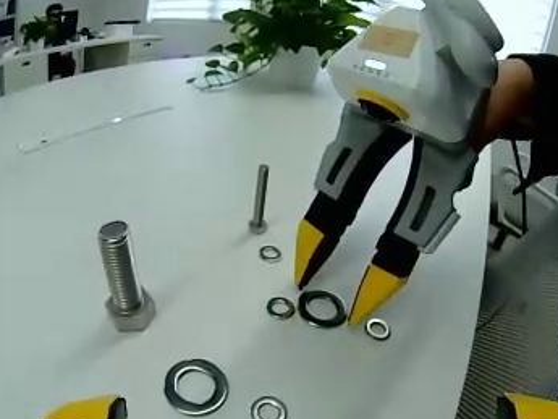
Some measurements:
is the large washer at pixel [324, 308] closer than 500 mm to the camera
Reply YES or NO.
YES.

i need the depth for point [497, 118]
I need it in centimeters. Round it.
17 cm.

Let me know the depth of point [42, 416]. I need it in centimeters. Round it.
13 cm.

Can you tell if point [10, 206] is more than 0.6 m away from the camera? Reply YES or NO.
NO.

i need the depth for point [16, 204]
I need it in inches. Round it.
11 in.

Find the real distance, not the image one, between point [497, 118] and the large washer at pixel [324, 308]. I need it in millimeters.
173 mm.

